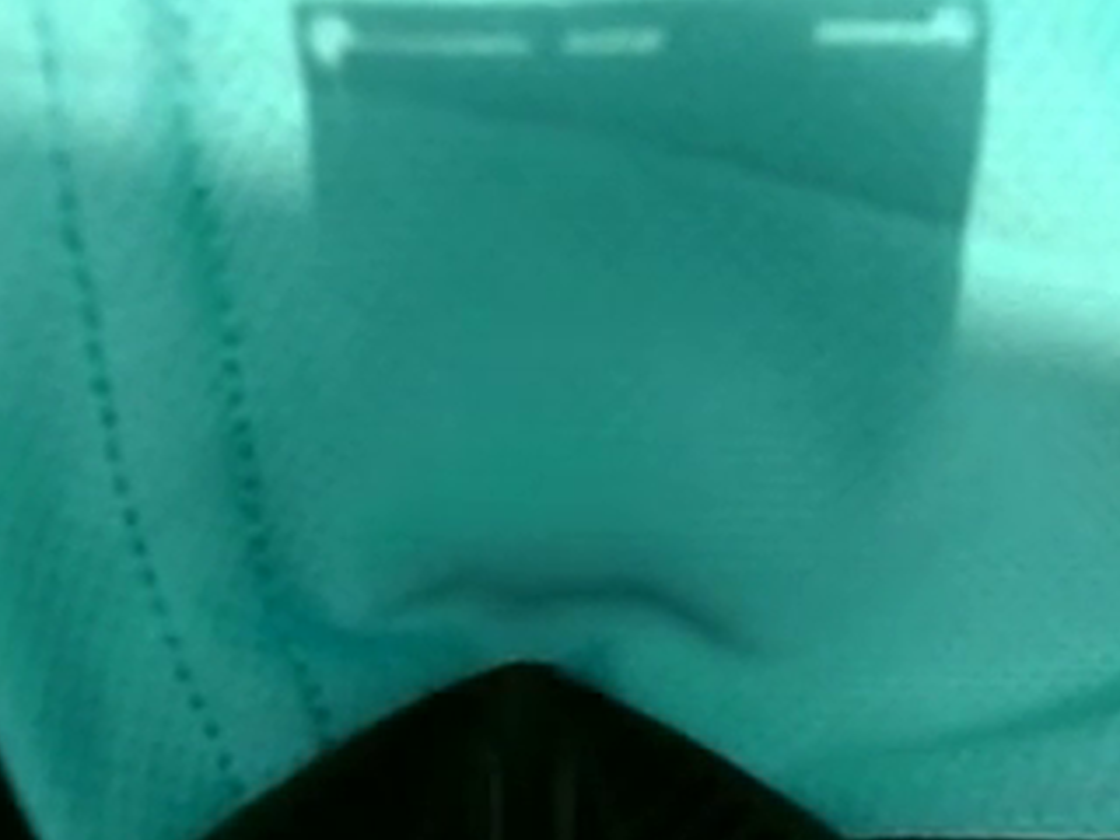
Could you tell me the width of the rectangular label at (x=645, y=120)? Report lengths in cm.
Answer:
about 4.8 centimeters
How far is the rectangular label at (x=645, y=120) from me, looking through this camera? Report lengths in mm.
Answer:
about 108 millimeters
